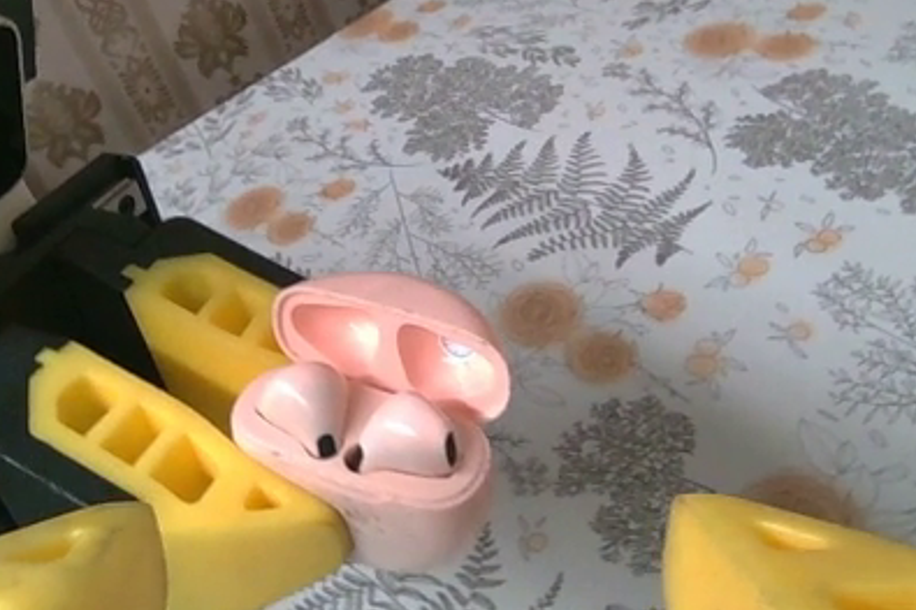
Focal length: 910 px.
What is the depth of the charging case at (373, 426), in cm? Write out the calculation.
True size ≈ 4.2 cm
Edges: (341, 512), (429, 283)
Size in pixels = √((429 − 341)² + (512 − 283)²) = 245 px
Distance = focal length × true size ÷ size in pixels = 910 × 4.2 ÷ 245 = 15.6 cm
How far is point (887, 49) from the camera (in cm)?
50.0
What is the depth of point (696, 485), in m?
0.336
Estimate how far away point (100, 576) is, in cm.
7.8
